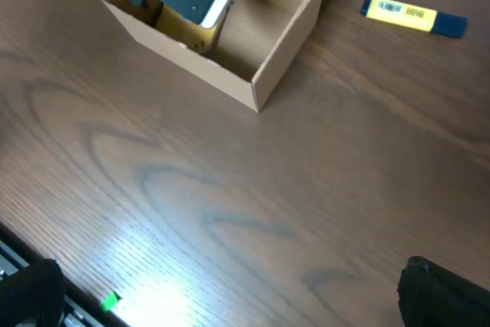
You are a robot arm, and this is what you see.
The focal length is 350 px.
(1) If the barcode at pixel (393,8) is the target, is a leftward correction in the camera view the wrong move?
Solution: Yes
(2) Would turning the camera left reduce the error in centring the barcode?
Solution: No
